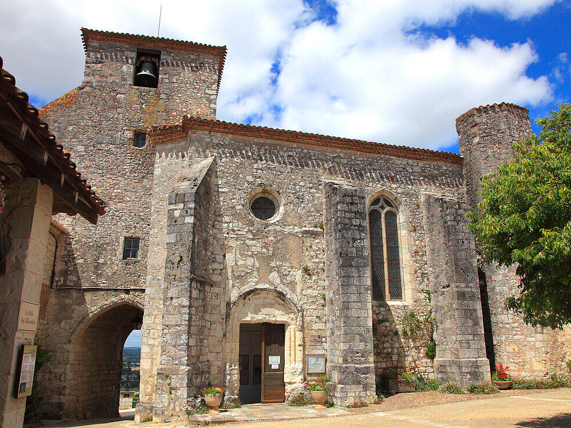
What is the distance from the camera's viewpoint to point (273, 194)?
504 inches

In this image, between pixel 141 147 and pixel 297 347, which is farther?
pixel 141 147

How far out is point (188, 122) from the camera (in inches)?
485

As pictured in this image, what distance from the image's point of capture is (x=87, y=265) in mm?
12695

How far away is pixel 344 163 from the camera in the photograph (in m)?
13.7

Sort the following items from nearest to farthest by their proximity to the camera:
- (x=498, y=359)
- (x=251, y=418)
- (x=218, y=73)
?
(x=251, y=418) → (x=498, y=359) → (x=218, y=73)

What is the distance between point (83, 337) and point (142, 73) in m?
9.43

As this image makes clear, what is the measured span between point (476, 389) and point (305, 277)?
5.66 metres

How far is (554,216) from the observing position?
621cm

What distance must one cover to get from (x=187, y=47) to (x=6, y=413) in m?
14.5

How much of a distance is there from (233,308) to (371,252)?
16.4 ft

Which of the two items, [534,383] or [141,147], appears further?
[141,147]

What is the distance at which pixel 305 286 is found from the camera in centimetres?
1211

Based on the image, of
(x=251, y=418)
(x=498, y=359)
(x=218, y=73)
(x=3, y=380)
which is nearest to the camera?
(x=3, y=380)

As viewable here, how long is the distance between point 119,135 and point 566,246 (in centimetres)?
1347

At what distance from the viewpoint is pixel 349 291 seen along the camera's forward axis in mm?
11017

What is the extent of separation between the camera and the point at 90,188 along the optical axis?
6.11 metres

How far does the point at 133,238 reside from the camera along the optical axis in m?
13.2

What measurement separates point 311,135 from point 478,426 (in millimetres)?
9149

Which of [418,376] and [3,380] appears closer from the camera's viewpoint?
[3,380]

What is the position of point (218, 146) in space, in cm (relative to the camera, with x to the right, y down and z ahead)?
(-209, -211, 1261)

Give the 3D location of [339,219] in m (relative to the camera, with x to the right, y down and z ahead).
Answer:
(1.55, 0.17, 11.63)

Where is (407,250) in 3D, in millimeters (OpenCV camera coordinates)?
(4098, 1240, 13626)
